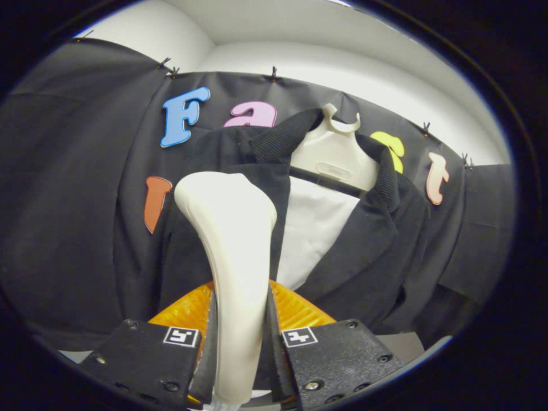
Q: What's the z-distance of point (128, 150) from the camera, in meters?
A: About 0.646m.
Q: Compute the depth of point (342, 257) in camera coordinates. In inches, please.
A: About 7.3in from the camera.
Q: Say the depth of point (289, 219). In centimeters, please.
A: 21.2cm from the camera.
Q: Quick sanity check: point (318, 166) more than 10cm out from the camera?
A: yes
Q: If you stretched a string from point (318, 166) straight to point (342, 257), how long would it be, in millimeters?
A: Around 128mm, point to point.
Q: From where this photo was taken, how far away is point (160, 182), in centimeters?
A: 69.9cm.
